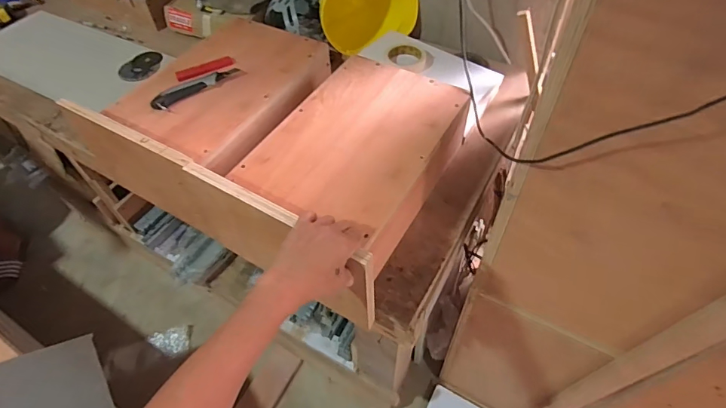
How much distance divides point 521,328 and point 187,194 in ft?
2.292

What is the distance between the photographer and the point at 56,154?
4.207 feet

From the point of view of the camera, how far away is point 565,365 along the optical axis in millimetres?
915

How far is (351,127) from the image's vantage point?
73.9cm

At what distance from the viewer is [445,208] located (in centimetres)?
80.2

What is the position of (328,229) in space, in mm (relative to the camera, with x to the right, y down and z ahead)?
(-44, 31, 535)

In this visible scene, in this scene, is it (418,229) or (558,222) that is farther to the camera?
(418,229)

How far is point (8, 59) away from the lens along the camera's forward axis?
3.573 ft

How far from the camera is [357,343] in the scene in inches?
41.63

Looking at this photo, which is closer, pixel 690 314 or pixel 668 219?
pixel 668 219

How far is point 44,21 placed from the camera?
1156 mm

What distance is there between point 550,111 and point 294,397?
1.228m

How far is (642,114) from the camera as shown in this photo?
0.466 meters

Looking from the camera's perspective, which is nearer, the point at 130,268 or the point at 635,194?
the point at 635,194

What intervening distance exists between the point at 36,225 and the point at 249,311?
2.111 m

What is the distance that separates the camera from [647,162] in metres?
0.494

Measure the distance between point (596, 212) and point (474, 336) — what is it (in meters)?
0.528

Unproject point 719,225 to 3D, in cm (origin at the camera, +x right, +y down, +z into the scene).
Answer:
(41.5, 2.4, 51.1)

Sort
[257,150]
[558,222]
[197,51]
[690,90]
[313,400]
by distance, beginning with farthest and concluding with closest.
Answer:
[313,400], [197,51], [257,150], [558,222], [690,90]

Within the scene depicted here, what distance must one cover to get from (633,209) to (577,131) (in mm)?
135

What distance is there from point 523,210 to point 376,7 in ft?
2.260

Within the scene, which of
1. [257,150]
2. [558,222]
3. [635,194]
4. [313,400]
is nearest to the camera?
[635,194]

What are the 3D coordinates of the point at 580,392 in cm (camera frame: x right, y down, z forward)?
(47.4, 41.1, 96.9)
